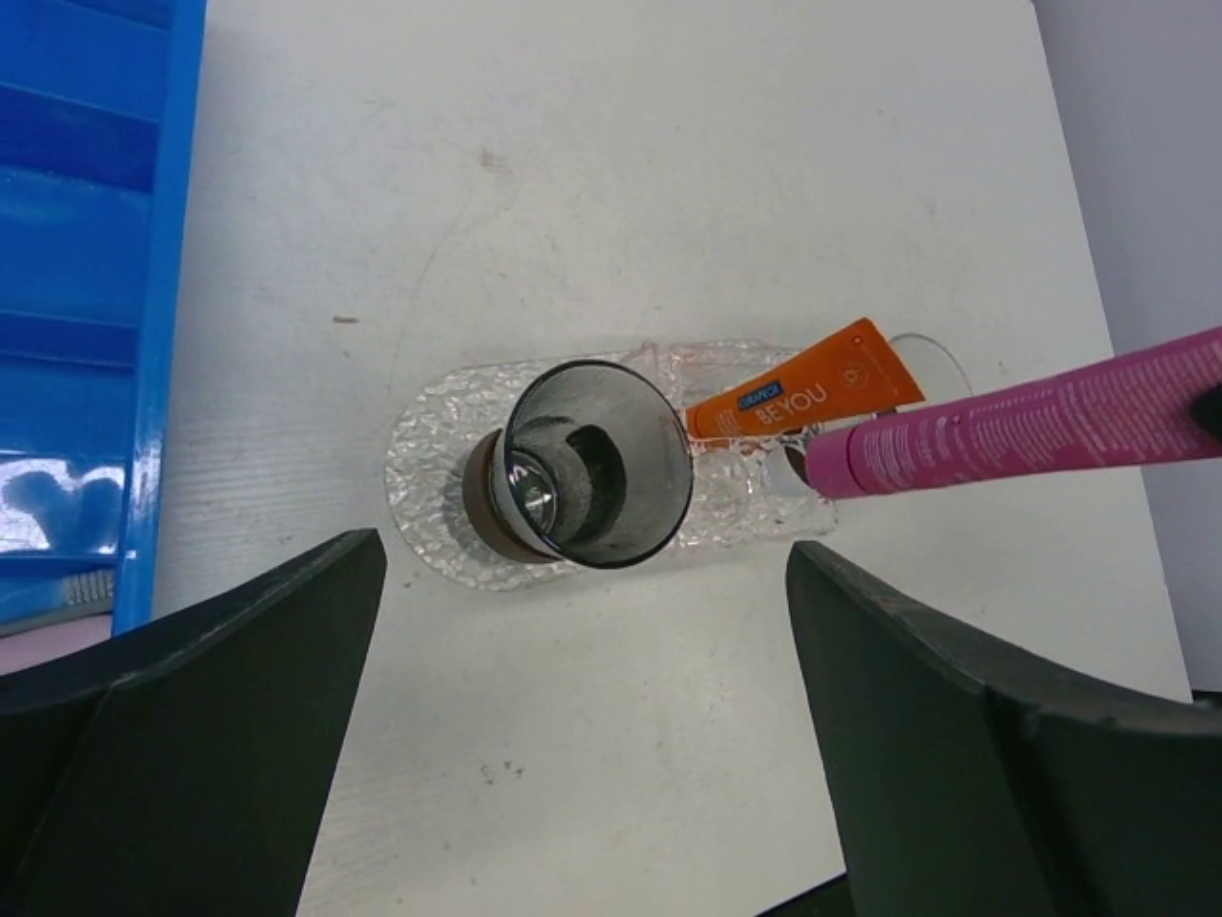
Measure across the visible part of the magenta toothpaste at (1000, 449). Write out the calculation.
Physical span ≈ 12.5 cm
Edges: (826, 496), (1195, 398)
Span in pixels = √((1195 − 826)² + (496 − 398)²) = 382 px
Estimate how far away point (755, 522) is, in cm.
46.3
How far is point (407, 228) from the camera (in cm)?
38.8
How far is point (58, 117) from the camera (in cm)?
28.0
